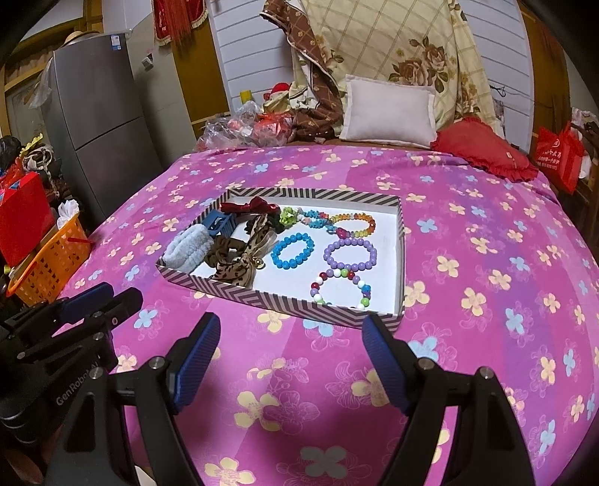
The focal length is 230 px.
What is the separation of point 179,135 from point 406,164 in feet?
5.186

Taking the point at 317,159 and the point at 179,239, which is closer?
the point at 179,239

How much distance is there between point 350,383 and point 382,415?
0.144 ft

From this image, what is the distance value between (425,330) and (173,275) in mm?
322

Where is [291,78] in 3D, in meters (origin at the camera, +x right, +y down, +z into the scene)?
(0.015, -0.913, 0.918)

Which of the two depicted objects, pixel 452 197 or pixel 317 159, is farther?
pixel 317 159

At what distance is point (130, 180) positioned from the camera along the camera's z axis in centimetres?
111.3

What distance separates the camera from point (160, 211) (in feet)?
1.758

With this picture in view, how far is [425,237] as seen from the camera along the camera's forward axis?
303mm

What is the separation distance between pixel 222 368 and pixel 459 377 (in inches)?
8.41

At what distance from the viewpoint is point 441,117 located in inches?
27.35

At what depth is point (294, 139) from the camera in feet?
2.958

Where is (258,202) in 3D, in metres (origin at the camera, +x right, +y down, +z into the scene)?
(-0.050, -0.086, 0.361)

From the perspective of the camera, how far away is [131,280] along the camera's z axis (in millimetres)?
339

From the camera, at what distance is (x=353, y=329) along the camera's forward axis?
0.222 meters

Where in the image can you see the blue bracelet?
(293, 249)

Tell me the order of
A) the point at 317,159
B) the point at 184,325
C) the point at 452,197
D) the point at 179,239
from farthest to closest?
the point at 317,159 → the point at 452,197 → the point at 179,239 → the point at 184,325

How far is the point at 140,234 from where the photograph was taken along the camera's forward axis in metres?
0.458
